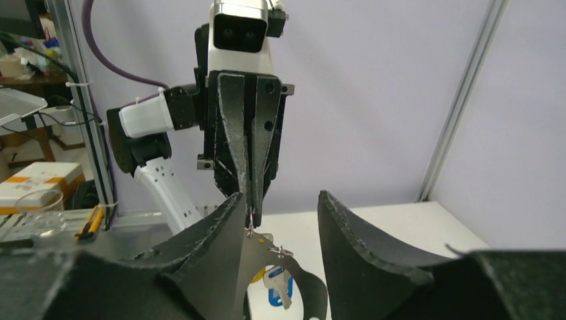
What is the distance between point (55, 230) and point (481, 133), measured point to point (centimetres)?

117.3 centimetres.

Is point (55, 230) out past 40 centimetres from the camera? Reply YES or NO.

YES.

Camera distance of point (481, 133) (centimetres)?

82.0 centimetres.

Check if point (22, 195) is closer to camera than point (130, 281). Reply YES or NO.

NO.

